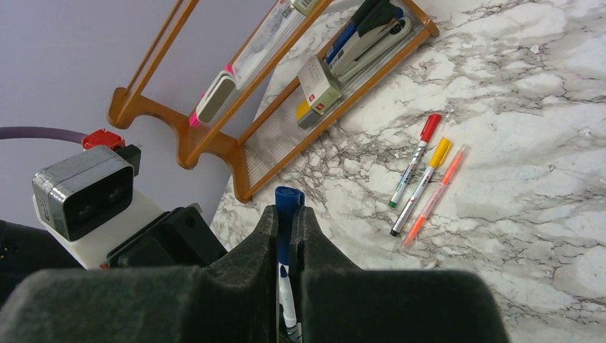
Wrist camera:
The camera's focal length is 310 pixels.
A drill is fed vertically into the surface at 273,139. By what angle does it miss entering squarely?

1°

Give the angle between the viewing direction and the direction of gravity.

51°

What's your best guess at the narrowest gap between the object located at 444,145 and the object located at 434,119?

0.018 meters

